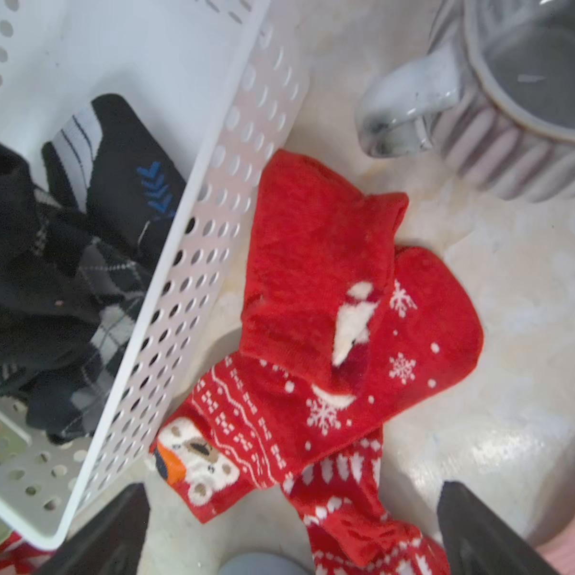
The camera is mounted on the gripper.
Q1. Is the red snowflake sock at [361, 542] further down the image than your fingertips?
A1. yes

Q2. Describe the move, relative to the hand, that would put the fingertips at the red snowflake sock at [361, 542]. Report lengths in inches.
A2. 1.4 to the right, then 4.3 down, then 1.9 forward

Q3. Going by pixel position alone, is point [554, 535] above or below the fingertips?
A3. below

